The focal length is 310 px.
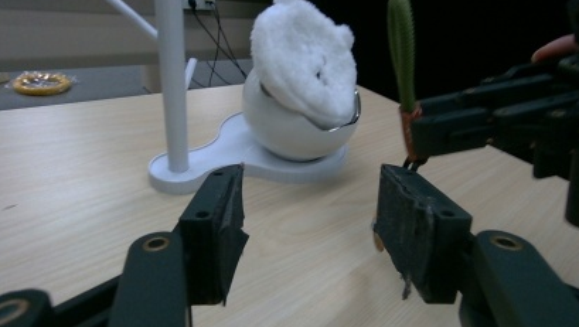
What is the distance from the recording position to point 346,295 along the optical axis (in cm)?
23.0

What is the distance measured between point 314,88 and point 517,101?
0.513ft

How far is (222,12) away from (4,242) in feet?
5.728

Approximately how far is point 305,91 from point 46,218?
0.780 feet

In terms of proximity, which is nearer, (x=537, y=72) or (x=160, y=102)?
(x=537, y=72)

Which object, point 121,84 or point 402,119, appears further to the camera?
point 121,84

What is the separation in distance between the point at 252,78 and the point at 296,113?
70 mm

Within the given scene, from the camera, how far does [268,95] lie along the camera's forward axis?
0.972 feet

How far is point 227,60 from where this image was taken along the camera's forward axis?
189.2cm

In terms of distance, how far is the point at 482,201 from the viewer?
0.380m

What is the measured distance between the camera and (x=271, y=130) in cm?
30.5

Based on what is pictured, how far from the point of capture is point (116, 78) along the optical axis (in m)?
2.144

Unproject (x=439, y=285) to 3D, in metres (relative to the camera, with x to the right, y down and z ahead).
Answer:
(0.036, 0.029, 0.074)

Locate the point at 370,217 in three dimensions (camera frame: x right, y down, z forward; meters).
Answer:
(0.083, 0.055, 0.315)

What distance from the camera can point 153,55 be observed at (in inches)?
62.46

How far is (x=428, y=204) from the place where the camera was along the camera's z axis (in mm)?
76

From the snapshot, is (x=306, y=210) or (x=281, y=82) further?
(x=306, y=210)
